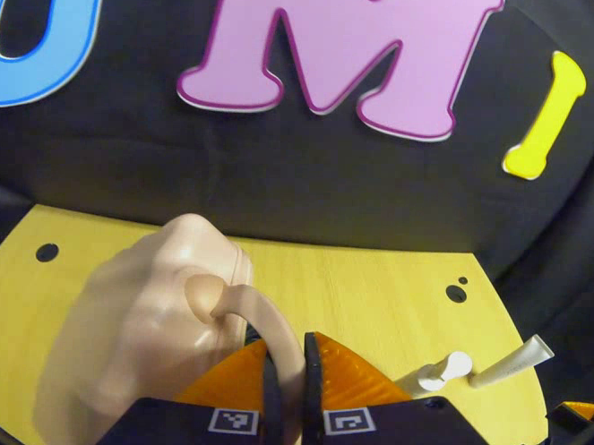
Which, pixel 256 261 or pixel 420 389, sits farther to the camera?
pixel 256 261

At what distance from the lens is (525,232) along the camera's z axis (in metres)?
0.588

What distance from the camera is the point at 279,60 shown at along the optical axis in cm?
26.2

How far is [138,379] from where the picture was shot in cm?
10.9

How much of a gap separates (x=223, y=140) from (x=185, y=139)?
0.050m

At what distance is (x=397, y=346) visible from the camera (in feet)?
1.372

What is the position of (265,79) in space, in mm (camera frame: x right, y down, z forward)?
(-34, -177, 275)

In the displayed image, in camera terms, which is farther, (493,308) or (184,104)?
(493,308)

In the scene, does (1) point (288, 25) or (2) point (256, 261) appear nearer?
(1) point (288, 25)

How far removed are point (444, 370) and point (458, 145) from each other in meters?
0.342

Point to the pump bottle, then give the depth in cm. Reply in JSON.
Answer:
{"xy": [438, 372], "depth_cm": 24.3}

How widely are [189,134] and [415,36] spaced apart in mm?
311

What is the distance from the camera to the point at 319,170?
39.6 centimetres

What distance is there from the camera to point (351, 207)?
462 millimetres

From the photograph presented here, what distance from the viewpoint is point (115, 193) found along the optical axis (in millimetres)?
405

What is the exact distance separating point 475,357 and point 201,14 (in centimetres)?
70.1

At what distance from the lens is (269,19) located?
22.3cm

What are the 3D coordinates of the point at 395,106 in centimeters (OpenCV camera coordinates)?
(12.3, -16.0, 31.3)
